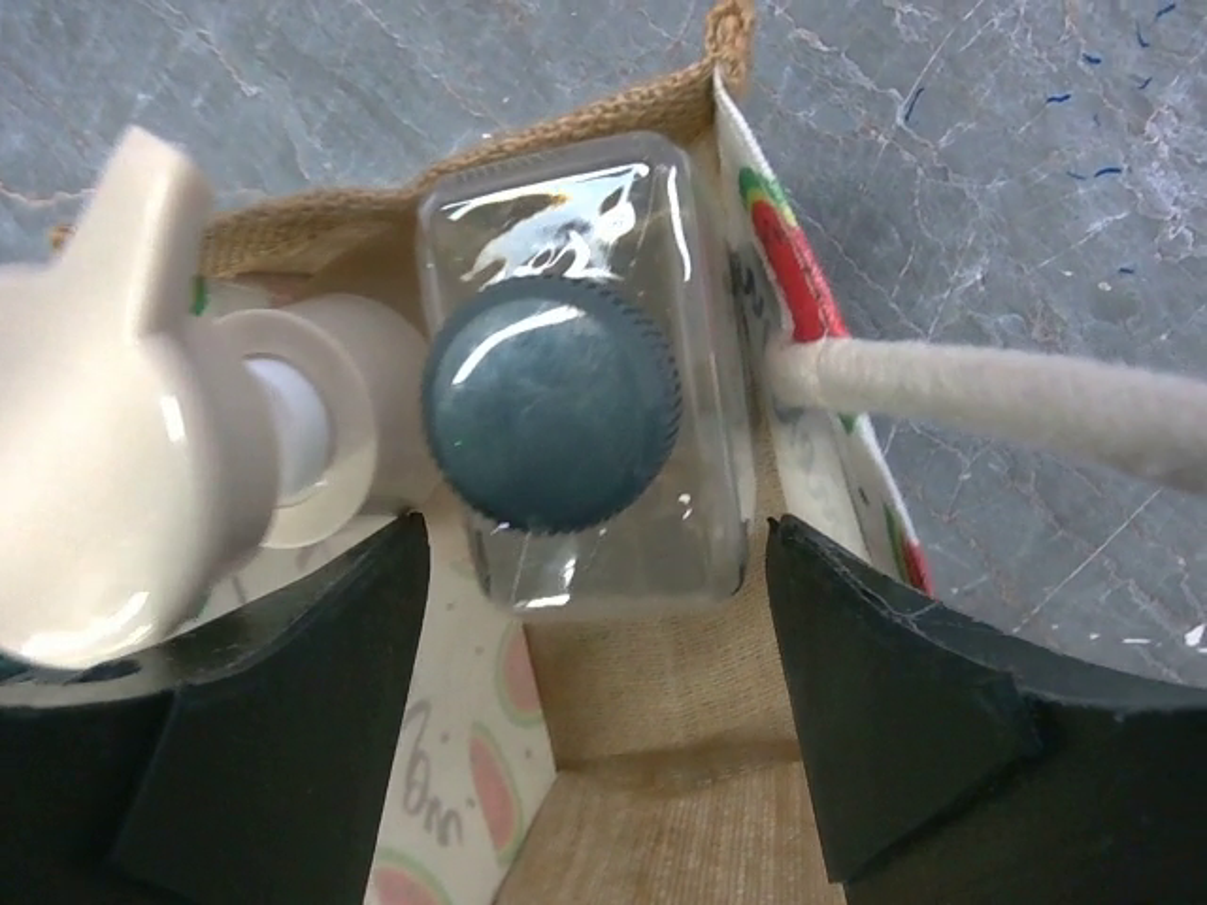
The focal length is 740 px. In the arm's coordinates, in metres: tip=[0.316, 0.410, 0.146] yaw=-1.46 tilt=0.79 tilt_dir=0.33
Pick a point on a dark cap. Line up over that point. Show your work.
Dark cap: pixel (557, 406)
Spot straight below the gripper: (594, 538)
Error right in the picture ≈ 0.006 m (measured in the arm's xy plane; from this camera angle, the point appears left of the landing spot)
Error up in the picture ≈ 0.029 m
Picture right, in the arm's axes = (cos(yaw), sin(yaw)) = (cos(-1.46), sin(-1.46)) = (0.111, -0.994)
Picture up, in the arm's axes = (-sin(yaw), cos(yaw)) = (0.994, 0.111)
Move = error right × picture right + error up × picture up = 0.006 × (0.111, -0.994) + 0.029 × (0.994, 0.111) = (0.029, -0.003) m
Target = tip + move = (0.316, 0.410) + (0.029, -0.003) = (0.345, 0.407) m
Distance to move = √(0.029² + (-0.003)²) = 0.029 m
Lined up to begin with (within 0.02 m)? 0.029 ≥ 0.02, so no
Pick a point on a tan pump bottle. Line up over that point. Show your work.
Tan pump bottle: pixel (132, 396)
Spot straight below the gripper: (594, 538)
Error right in the picture ≈ -0.033 m
Error up in the picture ≈ 0.032 m
Picture right, in the arm's axes = (cos(yaw), sin(yaw)) = (cos(-1.46), sin(-1.46)) = (0.111, -0.994)
Picture up, in the arm's axes = (-sin(yaw), cos(yaw)) = (0.994, 0.111)
Move = error right × picture right + error up × picture up = -0.033 × (0.111, -0.994) + 0.032 × (0.994, 0.111) = (0.028, 0.036) m
Target = tip + move = (0.316, 0.410) + (0.028, 0.036) = (0.344, 0.446) m
Distance to move = √(0.028² + 0.036²) = 0.046 m
Lined up to begin with (within 0.02 m)? 0.046 ≥ 0.02, so no
